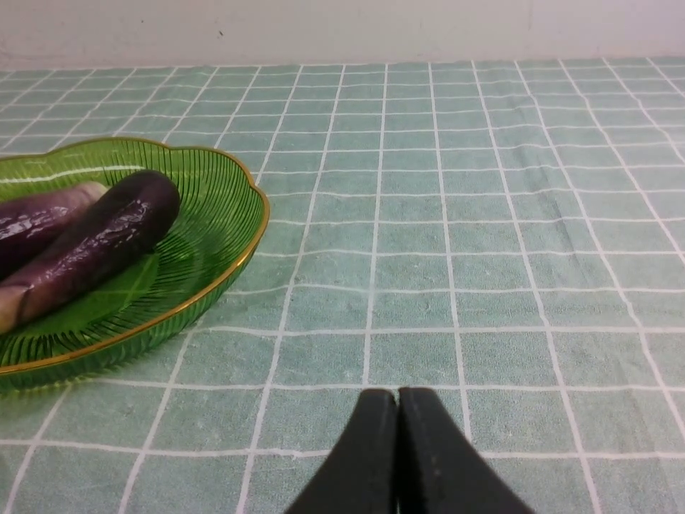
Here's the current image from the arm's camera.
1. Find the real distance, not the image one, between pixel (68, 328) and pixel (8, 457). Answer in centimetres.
9.1 centimetres
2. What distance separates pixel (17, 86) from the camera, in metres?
0.720 metres
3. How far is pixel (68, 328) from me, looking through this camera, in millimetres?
370 millimetres
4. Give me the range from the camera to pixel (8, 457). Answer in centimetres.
29.3 centimetres
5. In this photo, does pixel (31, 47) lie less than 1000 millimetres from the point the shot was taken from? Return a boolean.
True
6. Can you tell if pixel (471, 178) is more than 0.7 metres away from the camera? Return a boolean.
False
